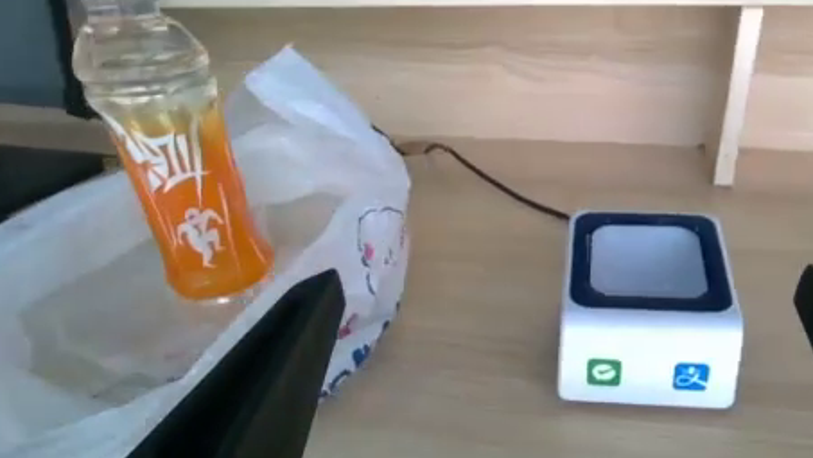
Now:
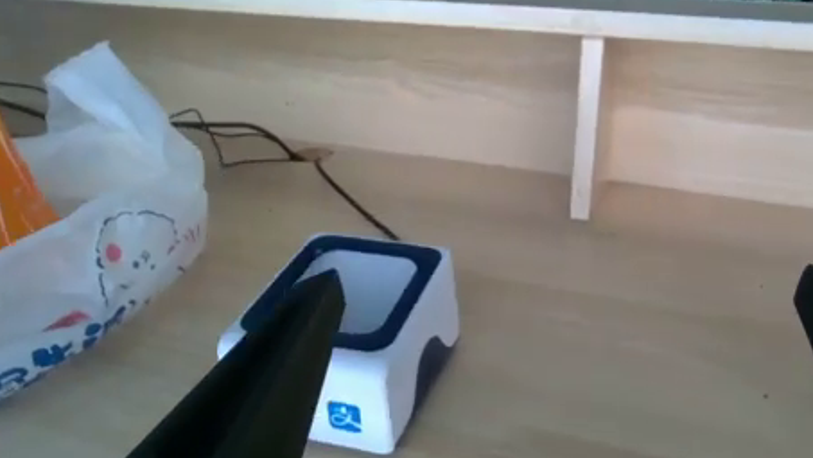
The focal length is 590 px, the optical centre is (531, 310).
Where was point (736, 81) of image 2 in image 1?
out of view
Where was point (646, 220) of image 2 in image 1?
[787, 179]
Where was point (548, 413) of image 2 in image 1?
out of view
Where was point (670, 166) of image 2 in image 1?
[783, 128]
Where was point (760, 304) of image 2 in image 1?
out of view
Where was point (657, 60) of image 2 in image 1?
[780, 28]
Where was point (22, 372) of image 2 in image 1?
[347, 374]
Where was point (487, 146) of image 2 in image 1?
[599, 124]
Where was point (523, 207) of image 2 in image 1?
[667, 178]
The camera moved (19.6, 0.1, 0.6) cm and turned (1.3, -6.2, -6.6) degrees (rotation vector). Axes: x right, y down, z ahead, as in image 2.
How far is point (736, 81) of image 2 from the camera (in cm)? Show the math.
Match in image 1: out of view, so can't triangulate
Depth by eye ≈ 47.4 cm
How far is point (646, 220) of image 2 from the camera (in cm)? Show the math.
Match in image 1: (787, 179)
Lens distortion: small
Without the rotation = (787, 179) rotated by (-1.3, 6.2, 6.6) degrees = (879, 222)
Shift in x = 879 - 646 = 233 px
Pixels from centre = 879 - 531 = 348 px
Depth = (focal length × move right - pixels from centre × move ahead) / shift = (590 × 19.6 - 348 × 0.6) / 233 = (11564 - 208.8) / 233 = 11355.2 / 233 = 48.7 cm
